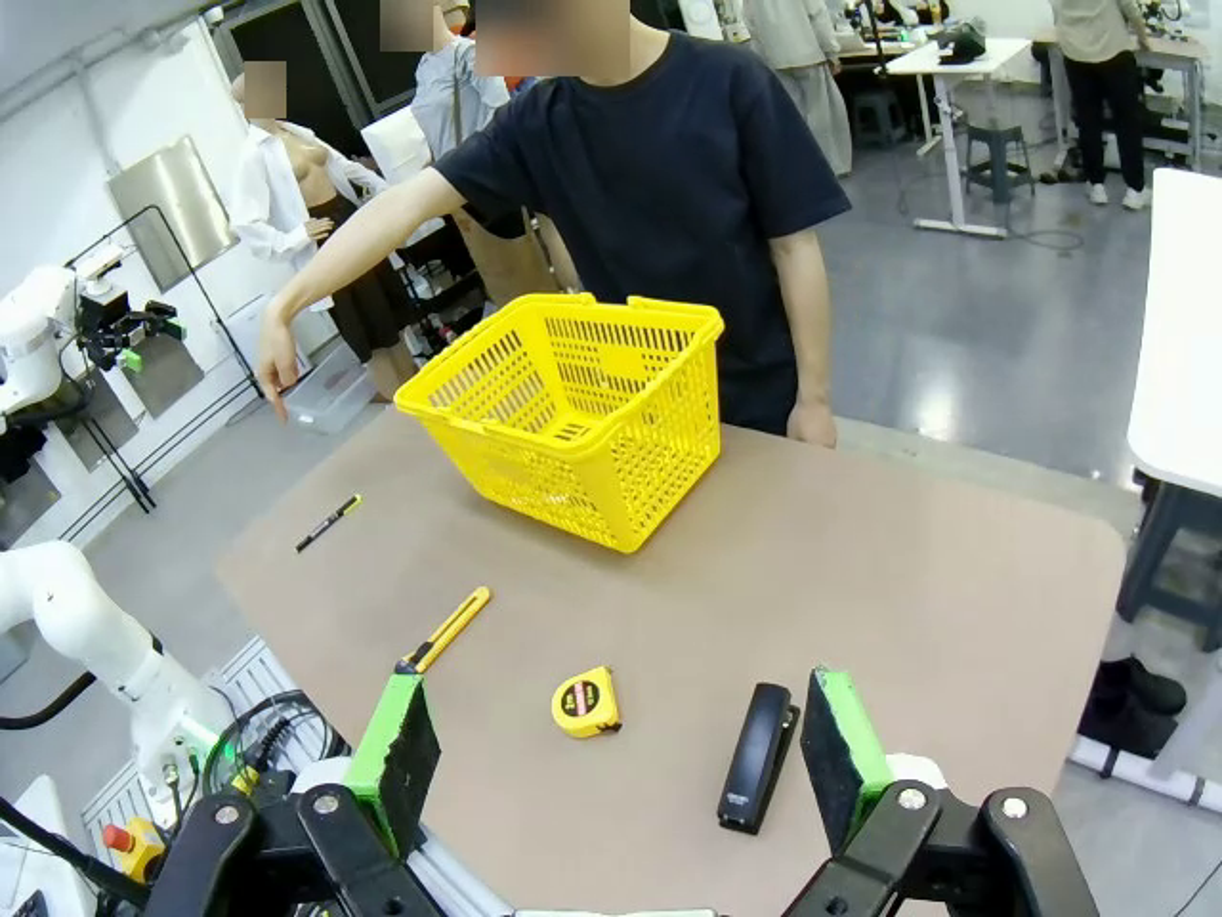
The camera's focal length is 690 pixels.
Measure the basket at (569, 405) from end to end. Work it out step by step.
Actual size ≈ 38.3 cm
Endpoints: (397, 408), (719, 431)
Size in the image = √((719 - 397)² + (431 - 408)²) = 323 px
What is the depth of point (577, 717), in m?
0.601
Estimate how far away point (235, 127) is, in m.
3.441
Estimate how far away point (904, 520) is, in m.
0.674
